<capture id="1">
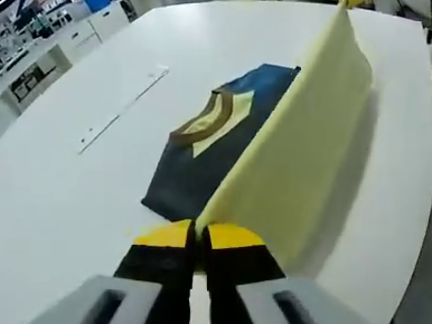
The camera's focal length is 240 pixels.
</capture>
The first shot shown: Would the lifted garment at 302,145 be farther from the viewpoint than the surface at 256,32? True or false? False
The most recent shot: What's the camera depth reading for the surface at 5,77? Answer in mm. Around 1737 mm
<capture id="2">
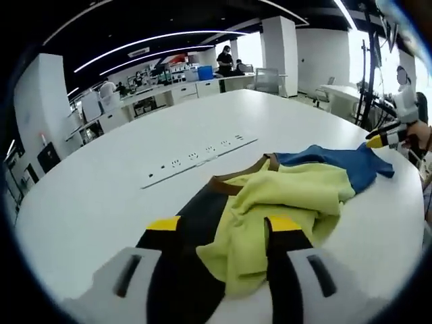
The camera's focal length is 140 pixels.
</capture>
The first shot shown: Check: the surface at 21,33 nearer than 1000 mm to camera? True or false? False
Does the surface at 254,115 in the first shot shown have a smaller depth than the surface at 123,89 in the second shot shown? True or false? True
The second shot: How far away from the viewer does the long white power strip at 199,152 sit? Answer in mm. Around 329 mm
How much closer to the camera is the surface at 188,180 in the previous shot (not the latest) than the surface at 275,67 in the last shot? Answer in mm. 3124 mm
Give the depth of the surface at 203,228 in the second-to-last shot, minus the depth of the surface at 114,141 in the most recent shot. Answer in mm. -360 mm
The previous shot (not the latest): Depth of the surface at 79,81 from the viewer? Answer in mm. Around 696 mm
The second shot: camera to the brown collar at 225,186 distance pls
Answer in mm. Around 222 mm
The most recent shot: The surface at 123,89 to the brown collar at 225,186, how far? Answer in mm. Around 5725 mm
